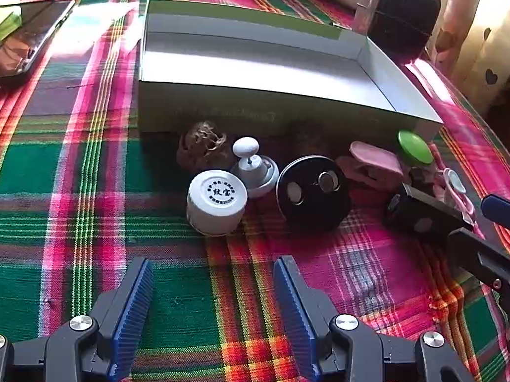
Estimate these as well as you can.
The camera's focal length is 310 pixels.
What gripper opening do I need for the white jar seen at <216, 201>? Roughly 2.6 cm.
Which is nearer to the camera, would you say: the phone seen at <15, 48> or the black round disc seen at <312, 192>? It looks like the black round disc is nearer.
Quick one: depth of the open green-and-white box seen at <263, 68>? Estimated at 25.1 cm.
